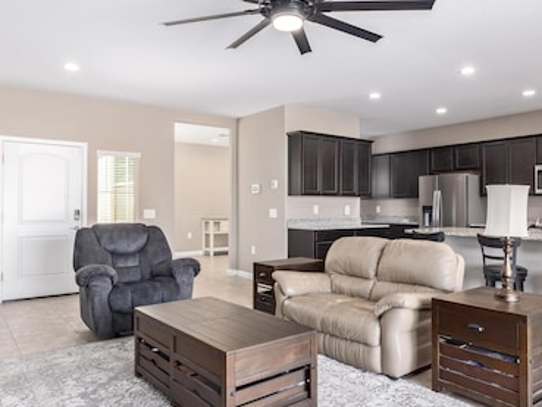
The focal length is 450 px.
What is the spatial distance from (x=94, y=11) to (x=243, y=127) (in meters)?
4.09

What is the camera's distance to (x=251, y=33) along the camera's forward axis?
122 inches

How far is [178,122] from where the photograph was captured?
6949mm

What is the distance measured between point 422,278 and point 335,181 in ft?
11.6

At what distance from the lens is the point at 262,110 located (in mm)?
6864

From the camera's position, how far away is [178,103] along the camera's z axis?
645 cm

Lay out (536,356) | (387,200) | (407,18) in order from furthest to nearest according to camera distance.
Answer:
(387,200) > (407,18) > (536,356)

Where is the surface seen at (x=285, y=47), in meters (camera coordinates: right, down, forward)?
(0.15, -1.44, 4.13)

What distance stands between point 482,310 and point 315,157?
421cm

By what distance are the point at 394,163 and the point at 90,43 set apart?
5.98 meters

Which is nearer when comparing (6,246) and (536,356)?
(536,356)

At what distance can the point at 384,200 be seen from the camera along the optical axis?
9075 mm

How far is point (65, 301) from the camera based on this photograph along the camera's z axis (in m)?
5.62

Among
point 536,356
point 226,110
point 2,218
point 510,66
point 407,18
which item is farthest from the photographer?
point 226,110

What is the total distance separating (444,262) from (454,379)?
86 cm

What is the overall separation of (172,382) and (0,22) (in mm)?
3105

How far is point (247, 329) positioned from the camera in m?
2.58

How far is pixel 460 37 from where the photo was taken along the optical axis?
12.3 feet

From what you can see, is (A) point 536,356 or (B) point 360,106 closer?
(A) point 536,356

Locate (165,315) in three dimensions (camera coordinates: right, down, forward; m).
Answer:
(-0.68, 0.73, 2.96)

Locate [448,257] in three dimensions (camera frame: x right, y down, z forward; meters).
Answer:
(1.31, 0.40, 3.20)

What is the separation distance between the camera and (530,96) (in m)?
5.72

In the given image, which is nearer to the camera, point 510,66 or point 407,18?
point 407,18
